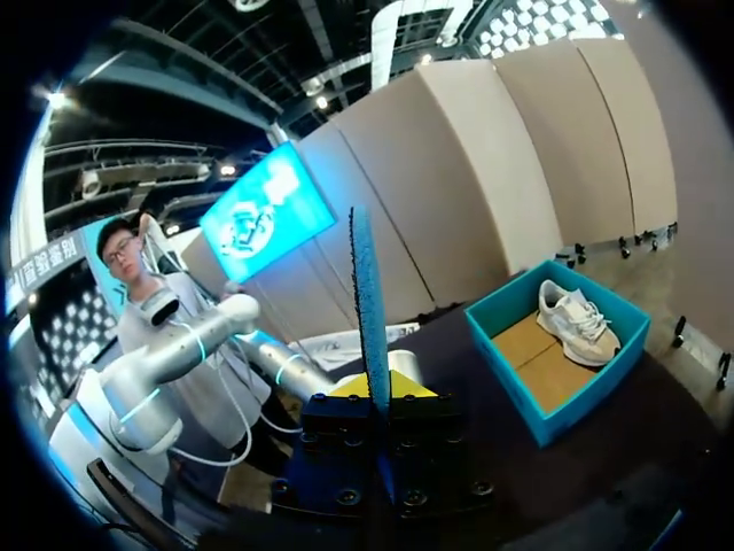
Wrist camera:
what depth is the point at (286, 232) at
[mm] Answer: Approx. 1502 mm.
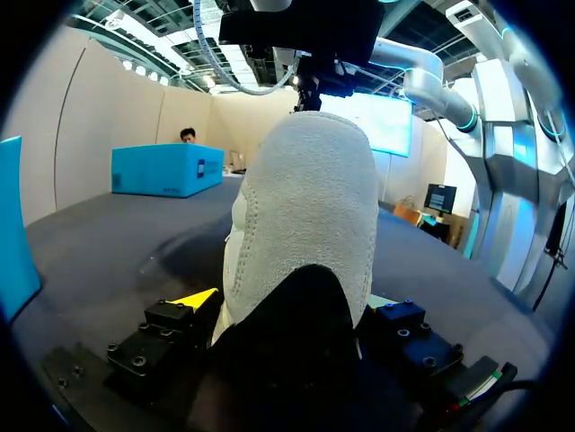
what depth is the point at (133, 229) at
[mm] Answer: Approx. 220 mm.
